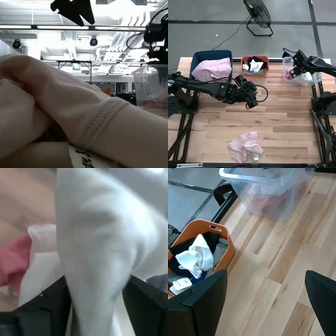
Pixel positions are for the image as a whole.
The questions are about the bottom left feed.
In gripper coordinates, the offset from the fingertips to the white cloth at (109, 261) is 2 millimeters right, 24 millimeters up and 24 millimeters back.
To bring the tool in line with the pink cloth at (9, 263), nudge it left.
